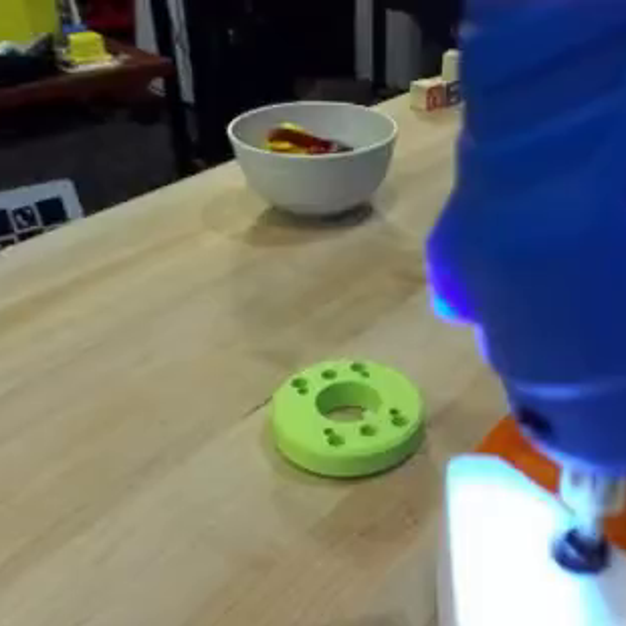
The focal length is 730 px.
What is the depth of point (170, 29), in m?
2.729
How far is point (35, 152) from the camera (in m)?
3.250
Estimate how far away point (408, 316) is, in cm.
54.4
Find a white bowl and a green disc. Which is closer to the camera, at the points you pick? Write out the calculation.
White bowl: at (311, 184), depth ≈ 62.1 cm
Green disc: at (348, 402), depth ≈ 44.7 cm
Compare the depths: 44.7 < 62.1
Closer to the camera: green disc
